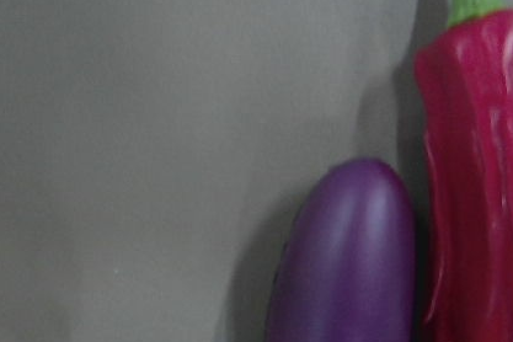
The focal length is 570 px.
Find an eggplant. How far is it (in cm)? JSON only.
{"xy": [338, 314], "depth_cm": 16.0}
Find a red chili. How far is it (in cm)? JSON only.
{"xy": [497, 79], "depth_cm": 15.5}
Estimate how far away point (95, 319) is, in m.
0.18
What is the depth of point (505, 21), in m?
0.16
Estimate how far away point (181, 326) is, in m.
0.18
